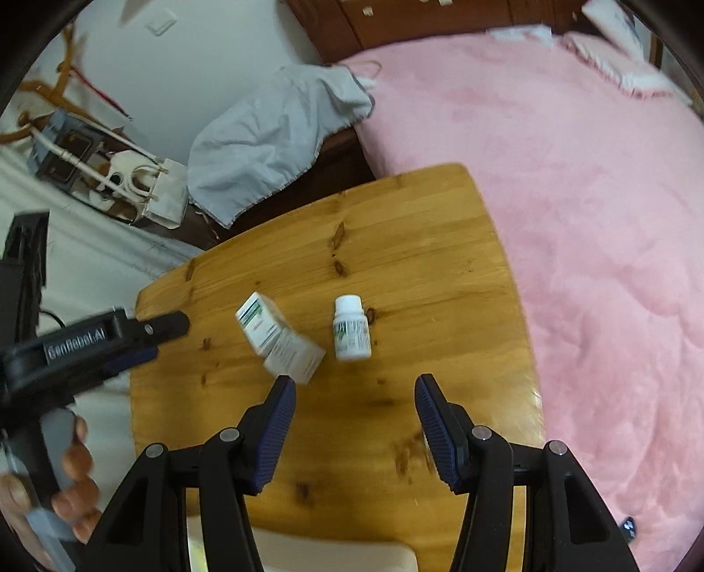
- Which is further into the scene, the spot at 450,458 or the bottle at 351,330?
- The bottle at 351,330.
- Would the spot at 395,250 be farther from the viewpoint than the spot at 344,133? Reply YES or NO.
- NO.
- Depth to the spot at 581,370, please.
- About 0.264 meters.
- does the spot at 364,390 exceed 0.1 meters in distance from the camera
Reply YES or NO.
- YES.
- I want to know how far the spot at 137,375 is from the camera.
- About 0.391 meters.
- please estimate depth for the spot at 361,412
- About 0.236 meters.
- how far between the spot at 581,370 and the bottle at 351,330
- About 0.313 meters.
